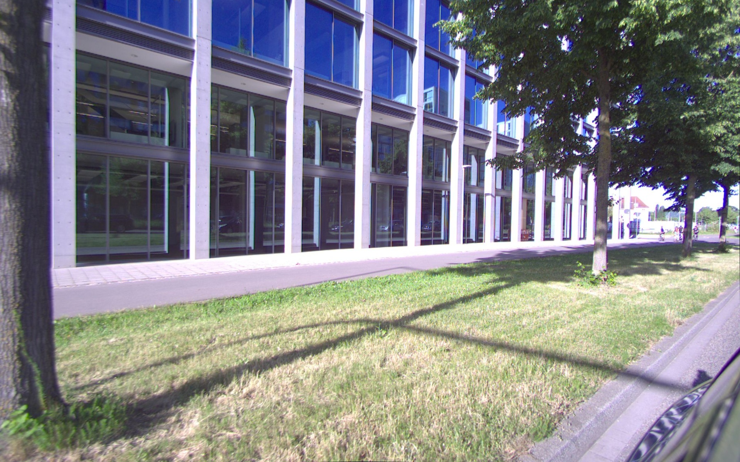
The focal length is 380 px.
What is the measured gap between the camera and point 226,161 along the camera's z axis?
15551mm

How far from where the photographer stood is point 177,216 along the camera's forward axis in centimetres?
1599

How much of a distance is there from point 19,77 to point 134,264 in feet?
34.8

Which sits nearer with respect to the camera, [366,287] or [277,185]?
[366,287]

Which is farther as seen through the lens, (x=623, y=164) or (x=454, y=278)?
(x=623, y=164)

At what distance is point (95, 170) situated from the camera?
12.9 metres

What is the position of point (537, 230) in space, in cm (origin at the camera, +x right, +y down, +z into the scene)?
(1376, 30, 3051)

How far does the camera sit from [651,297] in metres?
6.96

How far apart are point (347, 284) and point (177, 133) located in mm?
11370

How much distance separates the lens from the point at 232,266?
37.5 ft

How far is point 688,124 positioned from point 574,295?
38.5 ft

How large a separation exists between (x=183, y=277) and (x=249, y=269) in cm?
187

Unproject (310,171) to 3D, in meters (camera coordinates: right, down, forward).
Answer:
(-2.61, -2.52, 18.16)

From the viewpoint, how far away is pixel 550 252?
59.2ft

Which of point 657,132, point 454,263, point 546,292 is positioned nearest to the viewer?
point 546,292

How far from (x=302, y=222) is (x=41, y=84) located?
13.7 meters

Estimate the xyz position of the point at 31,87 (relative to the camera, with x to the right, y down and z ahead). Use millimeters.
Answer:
(-1861, -744, 2132)

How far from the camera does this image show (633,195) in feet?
149

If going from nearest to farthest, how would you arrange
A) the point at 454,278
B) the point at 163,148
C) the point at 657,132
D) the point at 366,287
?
the point at 366,287 < the point at 454,278 < the point at 163,148 < the point at 657,132

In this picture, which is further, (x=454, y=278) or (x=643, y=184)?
(x=643, y=184)

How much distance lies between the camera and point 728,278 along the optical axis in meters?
9.30

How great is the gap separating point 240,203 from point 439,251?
8.79m

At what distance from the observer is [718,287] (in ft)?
27.2
